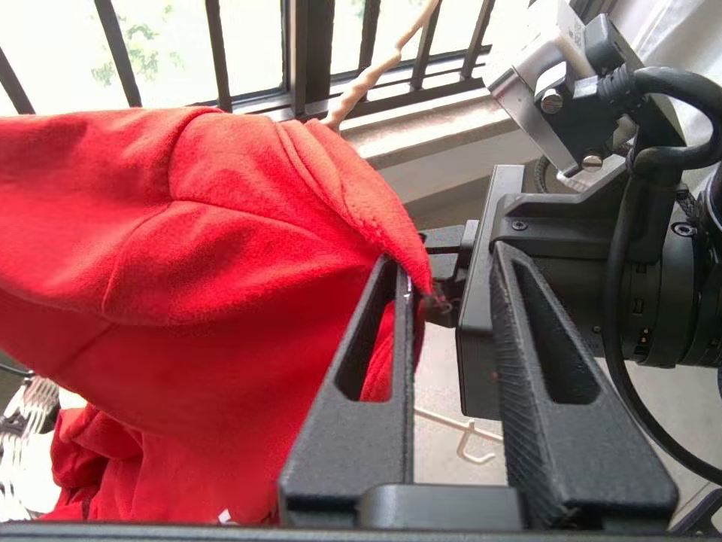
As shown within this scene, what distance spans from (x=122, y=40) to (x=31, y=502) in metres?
0.56

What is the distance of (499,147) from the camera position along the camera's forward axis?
1.17 m

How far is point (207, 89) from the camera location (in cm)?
86.8

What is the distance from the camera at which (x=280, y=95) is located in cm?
93.5

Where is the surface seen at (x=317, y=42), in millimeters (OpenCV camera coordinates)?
(-71, -386, 840)

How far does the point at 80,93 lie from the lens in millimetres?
759

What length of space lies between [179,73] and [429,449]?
2.592ft

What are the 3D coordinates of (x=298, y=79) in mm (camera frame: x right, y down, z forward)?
(-105, -327, 853)

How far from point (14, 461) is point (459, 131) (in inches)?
35.57

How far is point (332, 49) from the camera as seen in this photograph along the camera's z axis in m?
0.90

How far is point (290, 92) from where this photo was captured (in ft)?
2.95

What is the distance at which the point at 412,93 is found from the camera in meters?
1.00

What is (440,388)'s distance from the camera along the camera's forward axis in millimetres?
993

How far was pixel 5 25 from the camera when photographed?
0.64 m

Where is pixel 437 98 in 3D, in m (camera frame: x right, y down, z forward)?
(0.166, -0.369, 1.043)
